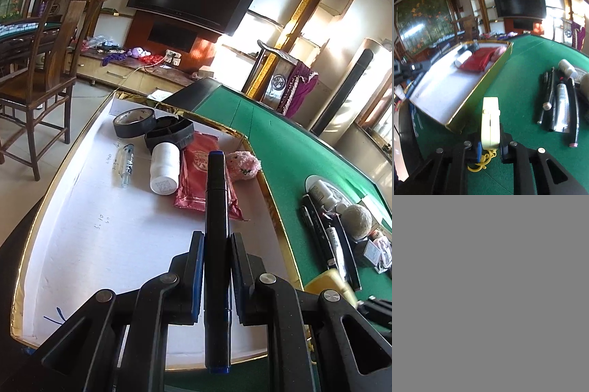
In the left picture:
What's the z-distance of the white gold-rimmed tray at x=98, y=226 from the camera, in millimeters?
179 mm

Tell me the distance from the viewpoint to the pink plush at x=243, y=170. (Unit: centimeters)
28.1 cm

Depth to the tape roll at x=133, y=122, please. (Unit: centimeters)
25.6 cm

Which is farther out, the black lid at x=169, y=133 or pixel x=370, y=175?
pixel x=370, y=175

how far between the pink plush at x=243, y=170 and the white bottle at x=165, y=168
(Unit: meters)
0.115 m

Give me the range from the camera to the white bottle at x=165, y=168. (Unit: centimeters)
21.9 cm

